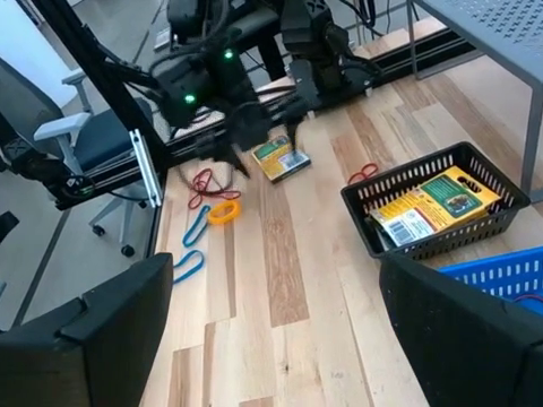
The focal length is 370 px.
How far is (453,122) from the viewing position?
0.548 metres

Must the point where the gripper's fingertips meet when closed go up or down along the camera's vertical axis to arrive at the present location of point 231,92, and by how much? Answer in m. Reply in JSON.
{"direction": "up", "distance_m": 0.167}

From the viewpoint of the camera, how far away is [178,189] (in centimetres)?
68.0

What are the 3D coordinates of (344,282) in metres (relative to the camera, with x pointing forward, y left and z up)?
(0.432, -0.083, -0.091)

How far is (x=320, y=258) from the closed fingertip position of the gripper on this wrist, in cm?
36.6

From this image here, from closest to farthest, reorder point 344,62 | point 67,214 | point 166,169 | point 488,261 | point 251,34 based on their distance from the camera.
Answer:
point 488,261
point 344,62
point 166,169
point 251,34
point 67,214

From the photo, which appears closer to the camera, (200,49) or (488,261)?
(488,261)

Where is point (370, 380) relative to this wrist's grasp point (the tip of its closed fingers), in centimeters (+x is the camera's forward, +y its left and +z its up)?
(24.3, -9.1, -14.9)

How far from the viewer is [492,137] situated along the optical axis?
0.504m

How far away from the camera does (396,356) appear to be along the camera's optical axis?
35.9 centimetres

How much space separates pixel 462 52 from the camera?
25.60 inches

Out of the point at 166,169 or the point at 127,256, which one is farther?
the point at 127,256

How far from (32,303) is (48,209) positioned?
0.875 meters

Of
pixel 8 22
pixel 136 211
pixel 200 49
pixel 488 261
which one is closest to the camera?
pixel 488 261

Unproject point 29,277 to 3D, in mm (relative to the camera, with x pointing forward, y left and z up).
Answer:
(2016, 1407, -432)

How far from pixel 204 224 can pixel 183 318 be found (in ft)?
0.535

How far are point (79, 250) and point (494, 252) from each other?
2125 millimetres

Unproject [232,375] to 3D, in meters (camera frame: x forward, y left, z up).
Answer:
(0.399, 0.043, -0.190)

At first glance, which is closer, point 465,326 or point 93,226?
point 465,326

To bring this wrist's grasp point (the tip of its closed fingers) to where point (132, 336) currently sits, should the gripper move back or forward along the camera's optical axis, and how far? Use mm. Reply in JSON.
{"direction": "back", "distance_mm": 34}

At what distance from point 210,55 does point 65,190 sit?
505 mm

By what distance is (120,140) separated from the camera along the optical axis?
5.250 feet

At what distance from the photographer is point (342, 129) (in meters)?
0.627

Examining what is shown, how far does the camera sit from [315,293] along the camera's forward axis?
436 mm

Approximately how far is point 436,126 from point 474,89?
0.305ft

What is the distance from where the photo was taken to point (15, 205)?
8.984 ft

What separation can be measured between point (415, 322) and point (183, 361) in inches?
15.83
